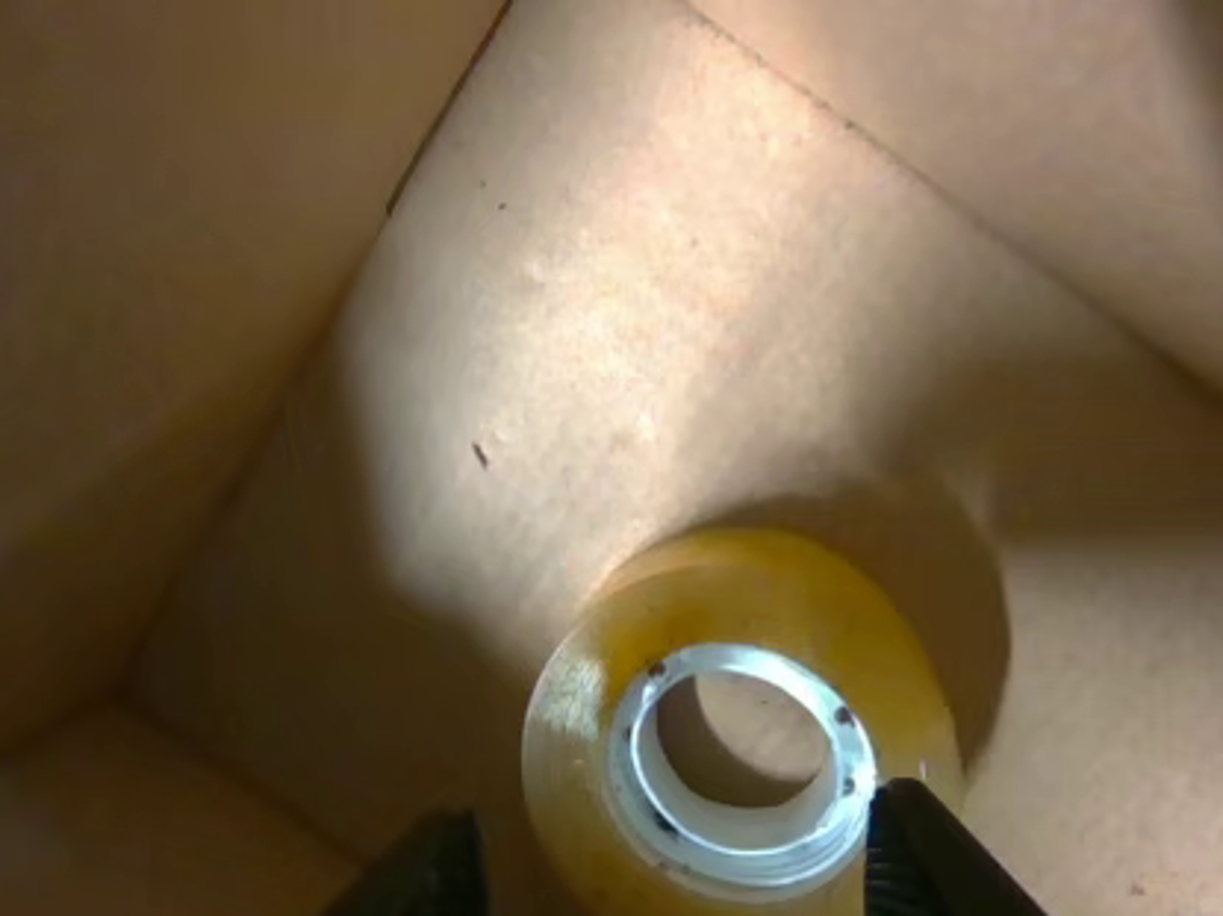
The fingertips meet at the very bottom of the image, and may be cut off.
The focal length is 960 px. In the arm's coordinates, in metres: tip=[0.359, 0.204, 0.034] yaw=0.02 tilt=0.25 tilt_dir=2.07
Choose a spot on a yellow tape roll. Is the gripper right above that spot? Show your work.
Yellow tape roll: at (723, 882)
Spot straight below the gripper: (686, 718)
Error right in the picture ~ 0.006 m
Error up in the picture ~ -0.016 m
Picture right, in the arm's axes = (cos(yaw), sin(yaw)) = (cos(0.02), sin(0.02)) = (1.000, 0.020)
Picture up, in the arm's axes = (-sin(yaw), cos(yaw)) = (-0.020, 1.000)
Move = error right * picture right + error up * picture up = 0.006 * (1.000, 0.020) + (-0.016) * (-0.020, 1.000) = (0.006, -0.016) m
Goal = tip + move = (0.359, 0.204) + (0.006, -0.016) = (0.365, 0.188) m
Distance to move = sqrt(0.006**2 + (-0.016)**2) = 0.017 m
Lined up (within 0.02 m)? 0.017 < 0.02, so yes
